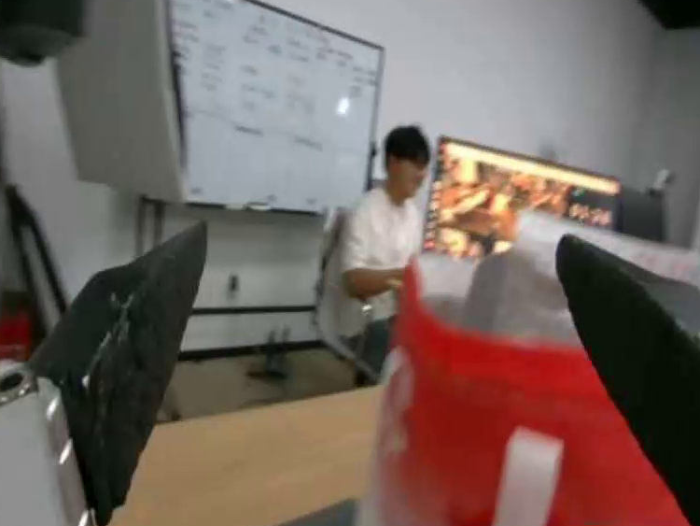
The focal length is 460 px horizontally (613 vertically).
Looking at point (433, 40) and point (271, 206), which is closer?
point (271, 206)

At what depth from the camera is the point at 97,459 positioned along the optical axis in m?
0.079

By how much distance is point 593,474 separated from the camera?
223mm

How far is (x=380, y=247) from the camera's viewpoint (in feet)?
7.229

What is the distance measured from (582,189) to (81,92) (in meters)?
1.726

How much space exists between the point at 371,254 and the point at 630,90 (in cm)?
502.5

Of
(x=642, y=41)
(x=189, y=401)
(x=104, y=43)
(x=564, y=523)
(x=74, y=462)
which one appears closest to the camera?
(x=74, y=462)

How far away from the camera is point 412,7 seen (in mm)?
3507

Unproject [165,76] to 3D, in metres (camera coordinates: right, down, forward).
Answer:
(-0.579, -0.440, 1.396)

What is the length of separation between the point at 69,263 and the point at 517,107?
391.3cm

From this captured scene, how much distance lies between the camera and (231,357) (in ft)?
10.451

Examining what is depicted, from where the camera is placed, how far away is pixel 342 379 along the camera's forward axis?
10.554 feet

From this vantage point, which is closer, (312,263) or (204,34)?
(204,34)

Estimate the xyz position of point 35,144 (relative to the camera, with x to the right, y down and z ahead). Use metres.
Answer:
(-1.638, -0.463, 2.296)

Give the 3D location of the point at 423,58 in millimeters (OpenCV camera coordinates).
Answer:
(595, -1250, 3653)

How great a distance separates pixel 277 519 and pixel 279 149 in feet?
8.496

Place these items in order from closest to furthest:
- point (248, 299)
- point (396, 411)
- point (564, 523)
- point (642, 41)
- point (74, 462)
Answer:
point (74, 462)
point (564, 523)
point (396, 411)
point (248, 299)
point (642, 41)

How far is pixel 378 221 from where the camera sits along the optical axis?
222.6 centimetres

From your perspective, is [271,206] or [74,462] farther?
[271,206]

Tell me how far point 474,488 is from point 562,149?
5.304 metres

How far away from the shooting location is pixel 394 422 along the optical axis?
0.281 meters

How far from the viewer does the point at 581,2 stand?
15.467 feet
